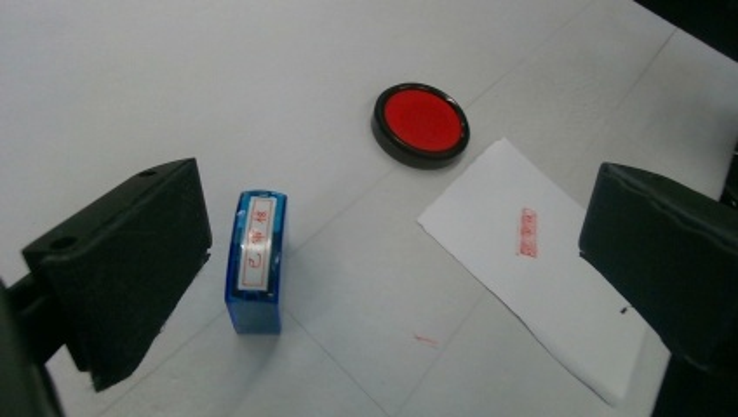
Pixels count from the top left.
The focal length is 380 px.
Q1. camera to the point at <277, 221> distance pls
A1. 5.8 inches.

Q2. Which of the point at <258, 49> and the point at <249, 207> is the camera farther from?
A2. The point at <258, 49>.

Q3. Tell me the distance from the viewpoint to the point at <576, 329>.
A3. 8.7 inches.

